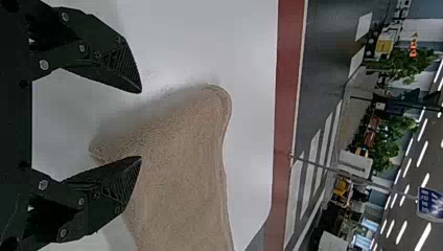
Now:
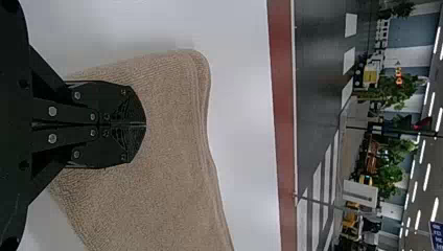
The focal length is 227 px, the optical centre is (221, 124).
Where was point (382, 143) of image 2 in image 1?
[384, 119]
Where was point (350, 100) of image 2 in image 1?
[358, 70]
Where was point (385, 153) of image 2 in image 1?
[384, 129]
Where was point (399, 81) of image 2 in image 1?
[413, 53]
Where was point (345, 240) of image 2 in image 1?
[333, 205]
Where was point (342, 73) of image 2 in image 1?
[354, 40]
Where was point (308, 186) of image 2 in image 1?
[305, 150]
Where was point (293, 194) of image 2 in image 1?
[289, 154]
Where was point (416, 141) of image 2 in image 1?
[418, 119]
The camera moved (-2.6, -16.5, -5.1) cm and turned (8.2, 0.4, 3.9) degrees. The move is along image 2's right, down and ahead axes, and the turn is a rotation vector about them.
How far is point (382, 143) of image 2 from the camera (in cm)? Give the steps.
In image 1: (384, 119)
Lens distortion: small
Corrected for the turn = (384, 119) rotated by (-8.2, -0.4, -3.9) degrees = (383, 140)
Shift in y = 140 - 143 = -3 px, too small to triangulate
Depth: about 1207.2 cm
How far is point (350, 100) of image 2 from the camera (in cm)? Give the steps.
In image 1: (358, 70)
Lens distortion: small
Corrected for the turn = (358, 70) rotated by (-8.2, -0.4, -3.9) degrees = (350, 95)
Shift in y = 95 - 100 = -5 px, too small to triangulate
Depth: about 718.5 cm
